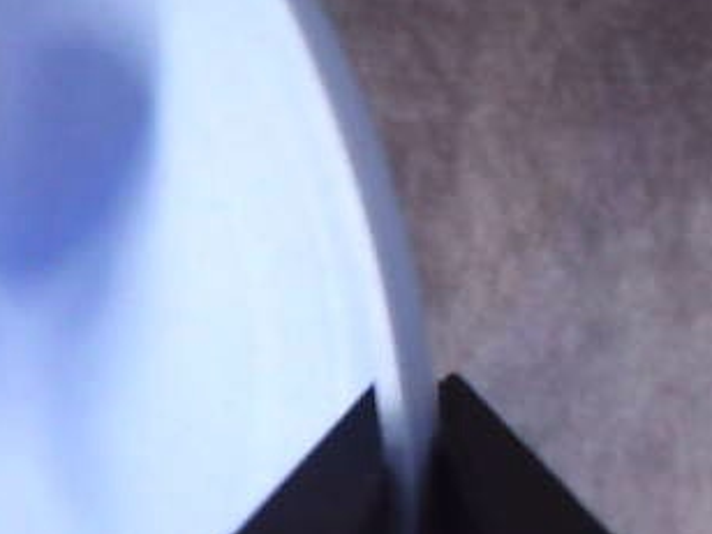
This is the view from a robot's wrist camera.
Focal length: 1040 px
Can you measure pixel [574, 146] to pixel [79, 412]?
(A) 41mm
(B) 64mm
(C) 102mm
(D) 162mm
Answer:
C
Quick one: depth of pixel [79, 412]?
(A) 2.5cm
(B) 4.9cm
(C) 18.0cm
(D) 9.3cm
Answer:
C
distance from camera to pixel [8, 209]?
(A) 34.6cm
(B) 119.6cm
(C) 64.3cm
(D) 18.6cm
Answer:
D
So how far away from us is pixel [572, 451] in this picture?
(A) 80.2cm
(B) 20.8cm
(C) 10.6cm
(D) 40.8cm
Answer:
B
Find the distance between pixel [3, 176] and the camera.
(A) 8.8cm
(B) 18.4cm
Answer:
B
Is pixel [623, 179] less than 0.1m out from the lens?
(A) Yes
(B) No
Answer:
B
